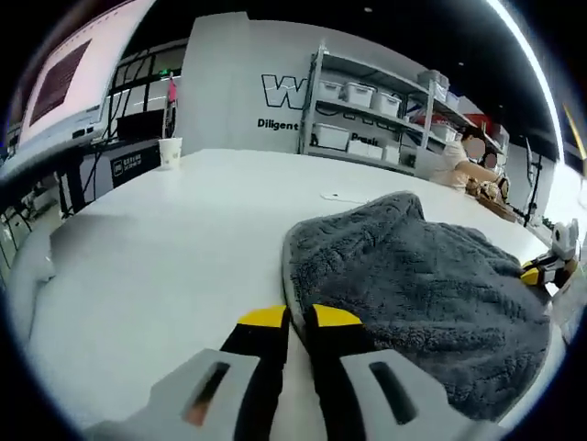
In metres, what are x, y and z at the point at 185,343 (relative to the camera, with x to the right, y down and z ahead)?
(-0.068, 0.075, 0.087)

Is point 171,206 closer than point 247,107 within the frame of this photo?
Yes

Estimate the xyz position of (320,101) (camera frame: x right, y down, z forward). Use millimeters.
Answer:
(249, -1272, 1791)

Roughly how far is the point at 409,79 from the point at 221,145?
9.904 feet

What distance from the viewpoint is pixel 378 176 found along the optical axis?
692mm

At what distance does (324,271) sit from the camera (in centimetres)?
15.5

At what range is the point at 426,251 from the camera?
7.48 inches

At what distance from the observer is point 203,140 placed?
213.4 cm

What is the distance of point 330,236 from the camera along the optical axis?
19.7cm

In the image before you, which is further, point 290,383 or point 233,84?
point 233,84

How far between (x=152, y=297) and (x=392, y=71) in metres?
3.344

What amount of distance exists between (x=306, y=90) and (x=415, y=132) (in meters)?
1.826

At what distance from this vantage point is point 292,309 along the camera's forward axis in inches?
4.89

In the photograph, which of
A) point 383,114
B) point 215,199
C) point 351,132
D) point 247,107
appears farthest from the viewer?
point 351,132

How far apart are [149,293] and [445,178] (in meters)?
1.689

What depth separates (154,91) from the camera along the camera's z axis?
204.1cm

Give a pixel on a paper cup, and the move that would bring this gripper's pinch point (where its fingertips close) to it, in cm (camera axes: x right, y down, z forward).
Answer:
[169, 152], offset (-33.0, -22.8, 27.8)

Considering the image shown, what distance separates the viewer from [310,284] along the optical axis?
14.4cm
